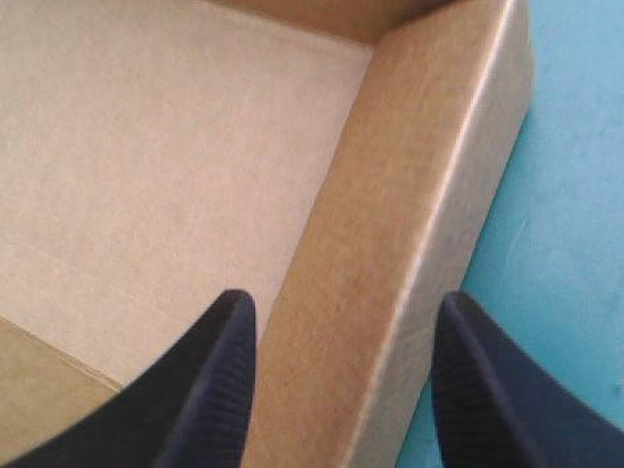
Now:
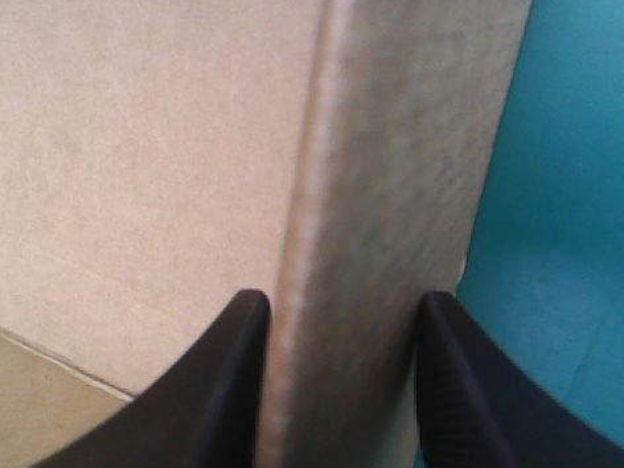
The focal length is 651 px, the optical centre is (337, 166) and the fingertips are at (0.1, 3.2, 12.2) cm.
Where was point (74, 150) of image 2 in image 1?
[180, 220]
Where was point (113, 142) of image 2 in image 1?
[213, 217]
